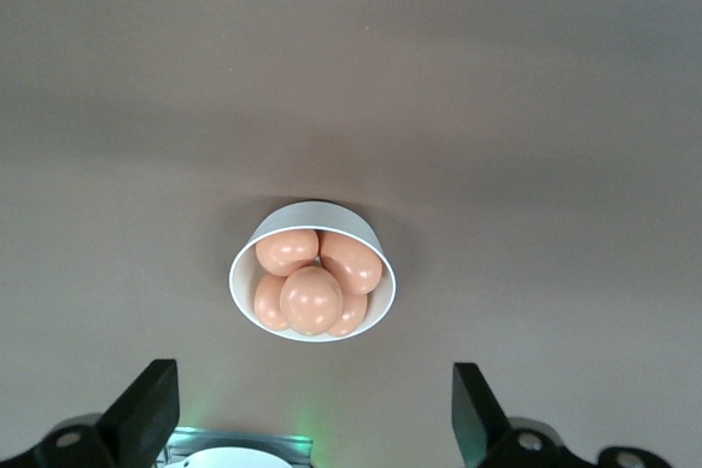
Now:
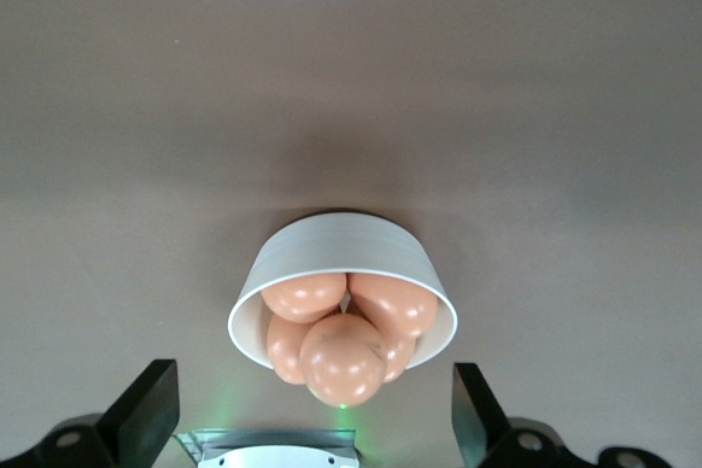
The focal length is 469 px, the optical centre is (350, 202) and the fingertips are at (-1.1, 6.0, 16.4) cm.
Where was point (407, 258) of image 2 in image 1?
[363, 232]
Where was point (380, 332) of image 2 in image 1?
[340, 283]
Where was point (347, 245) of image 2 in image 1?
[323, 217]
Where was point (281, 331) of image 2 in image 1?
[267, 286]
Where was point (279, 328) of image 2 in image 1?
[265, 285]
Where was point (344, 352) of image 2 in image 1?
[312, 286]
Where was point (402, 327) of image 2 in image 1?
[356, 283]
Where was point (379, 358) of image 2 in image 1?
[338, 298]
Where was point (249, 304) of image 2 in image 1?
[246, 259]
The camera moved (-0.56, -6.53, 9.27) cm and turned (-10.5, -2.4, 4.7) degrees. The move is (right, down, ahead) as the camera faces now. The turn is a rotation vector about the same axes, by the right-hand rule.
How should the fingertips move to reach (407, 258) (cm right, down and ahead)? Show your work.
Same point in image 1: (363, 232)
Lens distortion: small
With the camera's turn undone = (363, 232) rotated by (10.5, 2.4, -4.7) degrees = (382, 144)
Shift in y = 144 - 258 = -114 px
Pixels from centre = 144 - 202 = -58 px
Depth = (focal length · move down - pixels from centre · move ahead) / shift = (469 · (-6.53) - (-58) · 9.27) / (-114) = (-3062.57 - (-537.66)) / (-114) = -2524.91 / (-114) = 22.1 cm
Right of the camera = (x - centre x) · depth / focal length = (407 - 350) · 22.1 / 469 = 2.7 cm
Down from the camera = (y - centre y) · depth / focal length = (258 - 202) · 22.1 / 469 = 2.6 cm
From the fingertips = (right, down, depth) - fingertips = (2.7, 2.6, 22.1) - (-1.1, 6.0, 16.4) = (3.8, -3.4, 5.7) cm
If I closed now, would that point be between the fingertips? no
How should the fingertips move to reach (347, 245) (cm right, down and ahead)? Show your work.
Same point in image 1: (323, 217)
Lens distortion: small
With the camera's turn undone = (323, 217) rotated by (10.5, 2.4, -4.7) degrees = (340, 132)
Shift in y = 132 - 245 = -113 px
Pixels from centre = 132 - 202 = -70 px
Depth = (focal length · move down - pixels from centre · move ahead) / shift = (469 · (-6.53) - (-70) · 9.27) / (-113) = (-3062.57 - (-648.9)) / (-113) = -2413.67 / (-113) = 21.4 cm
Right of the camera = (x - centre x) · depth / focal length = (347 - 350) · 21.4 / 469 = -0.1 cm
Down from the camera = (y - centre y) · depth / focal length = (245 - 202) · 21.4 / 469 = 2.0 cm
From the fingertips = (right, down, depth) - fingertips = (-0.1, 2.0, 21.4) - (-1.1, 6.0, 16.4) = (1.0, -4.0, 5.0) cm
If I closed now, would that point be between the fingertips? no
